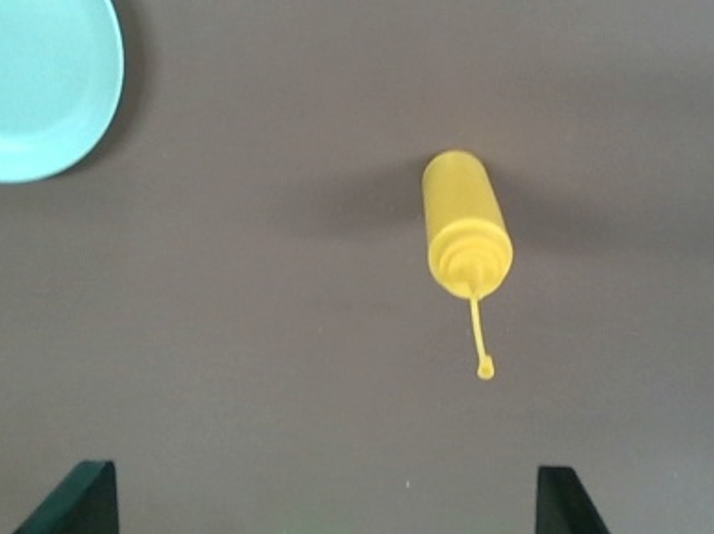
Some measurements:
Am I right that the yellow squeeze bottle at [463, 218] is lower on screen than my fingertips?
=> no
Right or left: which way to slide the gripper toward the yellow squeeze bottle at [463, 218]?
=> right
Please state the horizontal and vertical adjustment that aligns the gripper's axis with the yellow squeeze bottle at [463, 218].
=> 6.1 cm to the right, 3.2 cm up
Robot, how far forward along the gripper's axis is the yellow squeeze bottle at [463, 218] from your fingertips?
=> 25.0 cm
